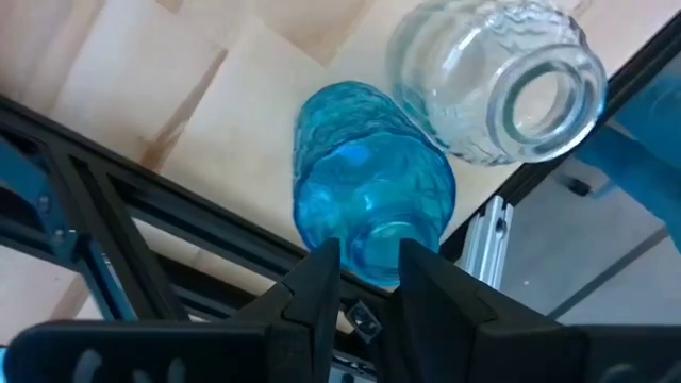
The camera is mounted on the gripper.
Q: Distance, please: fingertips to the blue vase seen at x=375, y=190. Tell me briefly.
A: About 21 mm straight-line.
